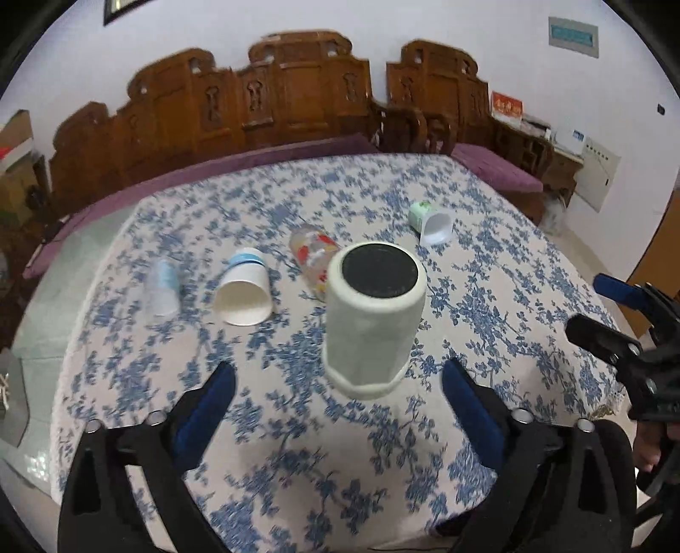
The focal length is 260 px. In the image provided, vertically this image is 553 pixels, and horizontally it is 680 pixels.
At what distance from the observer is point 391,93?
1.117 meters

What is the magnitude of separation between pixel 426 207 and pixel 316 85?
1.124 meters

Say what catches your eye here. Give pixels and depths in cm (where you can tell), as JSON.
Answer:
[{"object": "green-bottomed white cup", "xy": [432, 223], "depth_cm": 38.7}, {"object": "flowered tablecloth", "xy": [489, 306], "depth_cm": 32.2}, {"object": "blue band", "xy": [246, 259]}, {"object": "clear plastic cup", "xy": [162, 287]}, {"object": "pale cream tumbler cup", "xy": [372, 323], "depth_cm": 16.3}]

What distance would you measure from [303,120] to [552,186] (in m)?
1.406

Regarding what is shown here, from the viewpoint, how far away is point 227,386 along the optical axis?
10.3cm

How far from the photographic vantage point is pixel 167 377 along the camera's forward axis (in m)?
0.250

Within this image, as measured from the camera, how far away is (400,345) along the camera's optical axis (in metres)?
0.190

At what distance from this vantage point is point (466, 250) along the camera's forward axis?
40.3cm

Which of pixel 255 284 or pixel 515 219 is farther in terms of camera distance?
pixel 515 219

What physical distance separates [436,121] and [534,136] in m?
0.691

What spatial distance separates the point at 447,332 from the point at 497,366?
0.077 m

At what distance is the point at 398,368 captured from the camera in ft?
0.736

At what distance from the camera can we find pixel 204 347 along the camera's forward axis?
282mm

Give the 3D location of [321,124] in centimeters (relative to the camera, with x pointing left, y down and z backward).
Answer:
(9.3, -84.2, -114.9)

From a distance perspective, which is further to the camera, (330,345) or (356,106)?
(356,106)

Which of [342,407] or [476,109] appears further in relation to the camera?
[476,109]

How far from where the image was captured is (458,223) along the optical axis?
0.461 m

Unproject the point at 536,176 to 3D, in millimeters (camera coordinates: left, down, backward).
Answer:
(-1048, -599, -1004)
